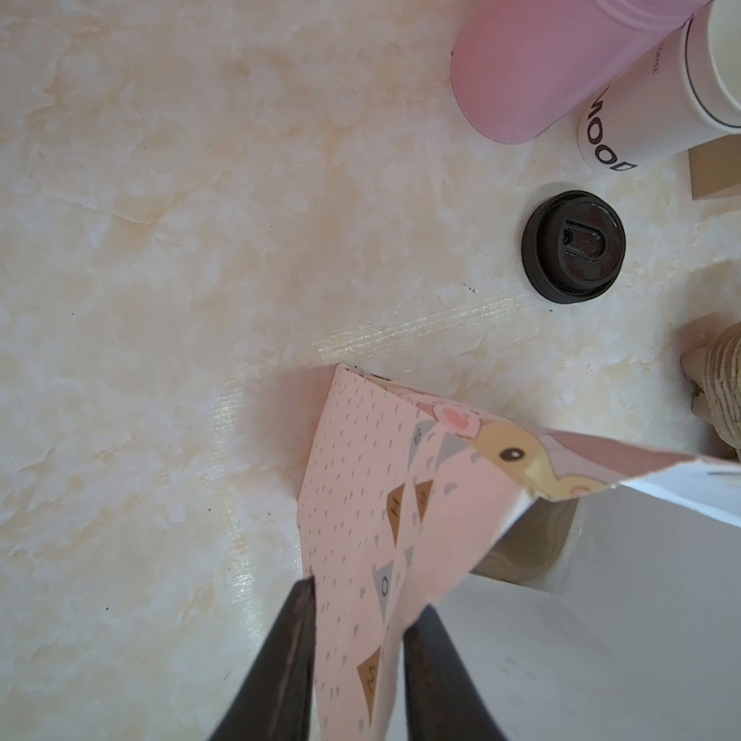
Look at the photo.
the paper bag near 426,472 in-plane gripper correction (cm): right by 1.9 and up by 1.6
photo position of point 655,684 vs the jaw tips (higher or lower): lower
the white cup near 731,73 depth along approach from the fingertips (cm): 23.6
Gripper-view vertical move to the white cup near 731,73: up
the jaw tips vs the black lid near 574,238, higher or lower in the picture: lower
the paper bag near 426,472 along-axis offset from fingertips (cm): 2.3
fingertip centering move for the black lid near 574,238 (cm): right by 18.7 and up by 1.9
